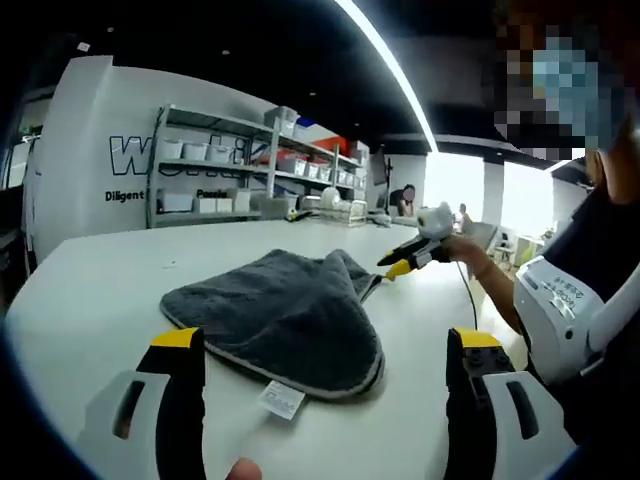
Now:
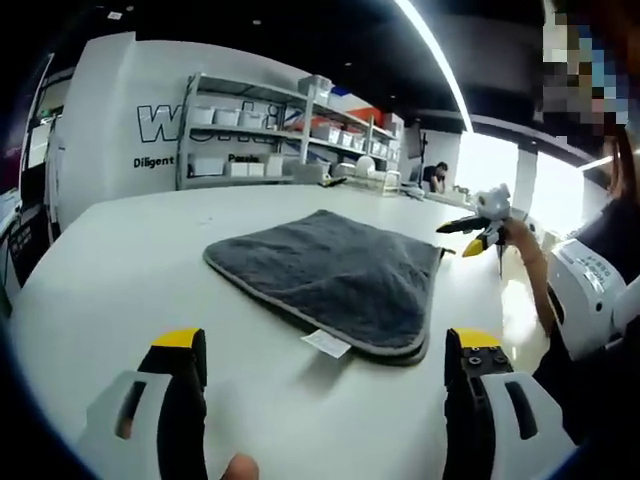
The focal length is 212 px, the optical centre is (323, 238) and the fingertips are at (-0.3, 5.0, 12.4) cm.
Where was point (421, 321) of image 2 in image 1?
[370, 357]
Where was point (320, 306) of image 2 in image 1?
[271, 356]
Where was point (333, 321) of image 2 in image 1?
[285, 370]
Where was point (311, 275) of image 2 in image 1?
[263, 322]
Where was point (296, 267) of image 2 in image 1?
[249, 315]
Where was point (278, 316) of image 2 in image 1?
[233, 370]
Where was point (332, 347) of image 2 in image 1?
[285, 401]
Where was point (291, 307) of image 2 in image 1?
[242, 360]
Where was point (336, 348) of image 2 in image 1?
[289, 402]
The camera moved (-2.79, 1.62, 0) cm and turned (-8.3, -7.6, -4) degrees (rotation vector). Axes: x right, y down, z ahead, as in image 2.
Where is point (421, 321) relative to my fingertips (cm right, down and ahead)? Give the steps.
Same point in image 1: (370, 357)
Lens distortion: too large to triangulate
Estimated depth: about 18.4 cm
Right of the camera: about 9.7 cm
Down from the camera: about 8.2 cm
From the fingertips = (right, down, depth) - fingertips = (9.7, 8.2, 18.4) - (-0.3, 5.0, 12.4) = (10.0, 3.2, 6.0) cm
Between the fingers? no
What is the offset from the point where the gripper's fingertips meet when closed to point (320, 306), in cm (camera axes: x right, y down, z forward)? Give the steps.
Same point in image 1: (271, 356)
Lens distortion: too large to triangulate
Estimated depth: about 19.6 cm
Right of the camera: about -0.4 cm
Down from the camera: about 6.5 cm
From the fingertips = (right, down, depth) - fingertips = (-0.4, 6.5, 19.6) - (-0.3, 5.0, 12.4) = (-0.1, 1.5, 7.2) cm
Between the fingers? no
